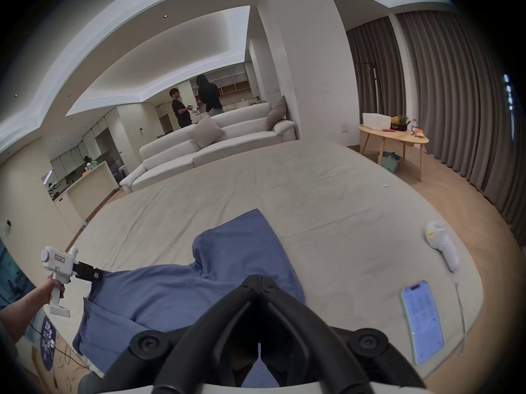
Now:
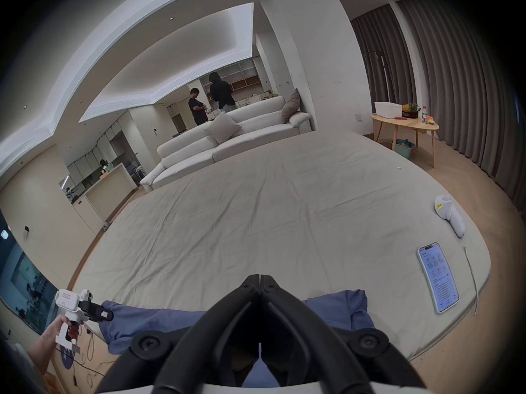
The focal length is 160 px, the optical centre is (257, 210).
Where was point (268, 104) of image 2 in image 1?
[253, 110]
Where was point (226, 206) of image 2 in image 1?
[189, 221]
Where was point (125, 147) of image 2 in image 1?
[110, 145]
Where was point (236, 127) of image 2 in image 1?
[219, 132]
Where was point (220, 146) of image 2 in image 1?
[201, 151]
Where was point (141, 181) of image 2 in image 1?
[121, 182]
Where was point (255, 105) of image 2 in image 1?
[241, 110]
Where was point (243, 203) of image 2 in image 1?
[206, 220]
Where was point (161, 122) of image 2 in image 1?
[148, 121]
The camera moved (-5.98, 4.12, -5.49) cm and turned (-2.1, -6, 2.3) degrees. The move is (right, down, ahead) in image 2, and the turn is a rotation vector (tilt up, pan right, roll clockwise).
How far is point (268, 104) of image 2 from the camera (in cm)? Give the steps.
Same point in image 1: (253, 110)
Lens distortion: too large to triangulate
Depth ≈ 208.3 cm
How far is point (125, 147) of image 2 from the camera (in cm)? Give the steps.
Same point in image 1: (110, 145)
Lens distortion: too large to triangulate
Depth ≈ 418.4 cm
